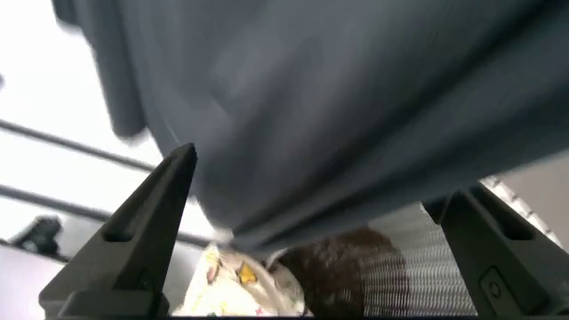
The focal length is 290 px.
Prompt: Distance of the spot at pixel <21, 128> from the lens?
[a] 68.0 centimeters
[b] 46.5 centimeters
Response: [a] 68.0 centimeters

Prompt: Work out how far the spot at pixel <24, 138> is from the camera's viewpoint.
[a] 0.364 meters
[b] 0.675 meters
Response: [b] 0.675 meters

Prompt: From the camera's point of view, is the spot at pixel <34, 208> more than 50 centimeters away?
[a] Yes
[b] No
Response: [a] Yes

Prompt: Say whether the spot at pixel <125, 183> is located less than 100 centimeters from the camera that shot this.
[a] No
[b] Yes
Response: [b] Yes

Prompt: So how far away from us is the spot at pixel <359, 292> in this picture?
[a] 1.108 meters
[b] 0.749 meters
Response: [b] 0.749 meters

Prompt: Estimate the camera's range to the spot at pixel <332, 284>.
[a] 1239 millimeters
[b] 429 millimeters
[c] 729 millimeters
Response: [c] 729 millimeters

